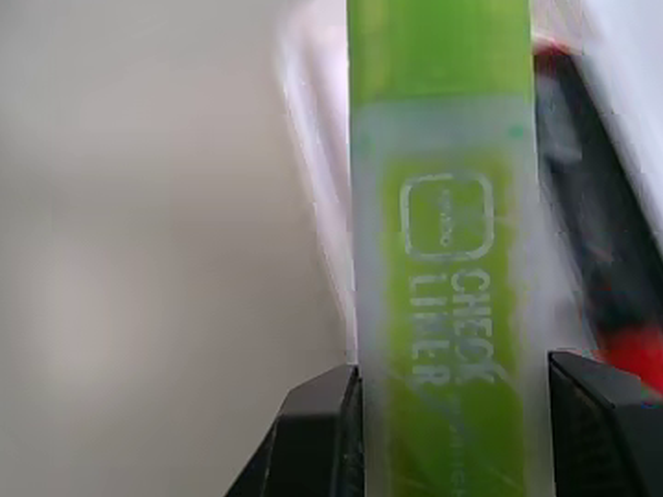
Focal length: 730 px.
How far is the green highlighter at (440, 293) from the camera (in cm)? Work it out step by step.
Real span ~ 2.1 cm
Endpoints: (357, 296), (527, 290)
Span in the image = sqrt((527 - 357)**2 + (296 - 290)**2) = 170 px
Depth = focal length * real span / span in the image = 730 * 2.1 / 170 = 9.0 cm
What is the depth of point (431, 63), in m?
0.090
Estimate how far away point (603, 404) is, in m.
0.076
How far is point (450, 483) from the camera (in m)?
0.088
